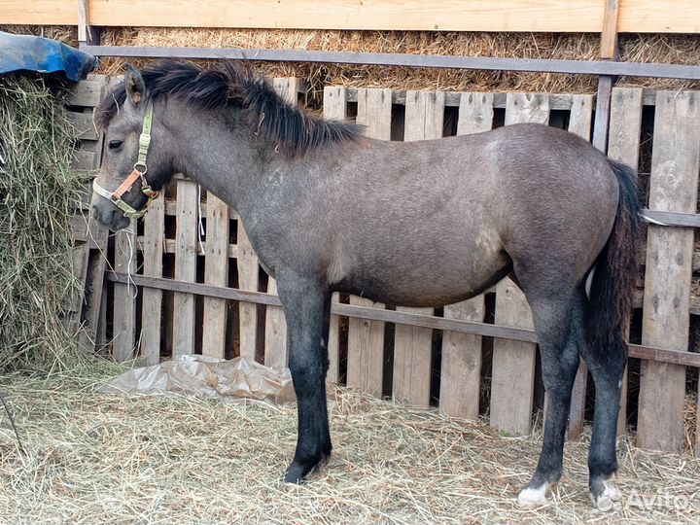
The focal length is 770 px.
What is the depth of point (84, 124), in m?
5.76
